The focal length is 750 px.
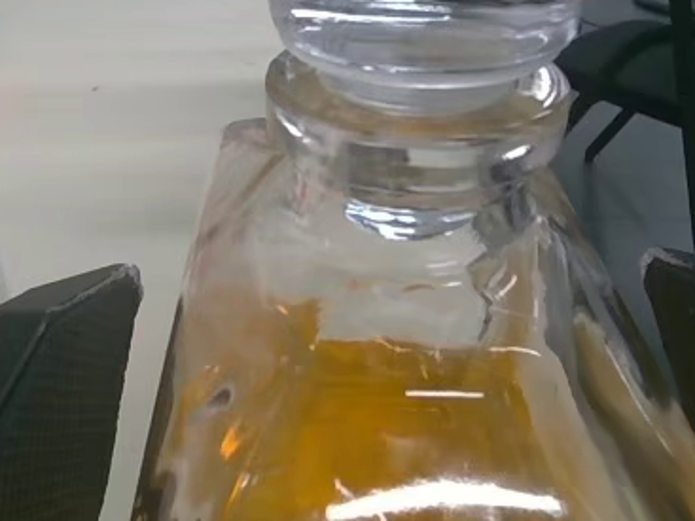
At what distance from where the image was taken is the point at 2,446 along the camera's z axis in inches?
2.43

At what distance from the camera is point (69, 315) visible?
7.6 cm

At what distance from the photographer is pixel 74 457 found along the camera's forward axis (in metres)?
0.07

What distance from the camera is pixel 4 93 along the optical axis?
39.6 centimetres
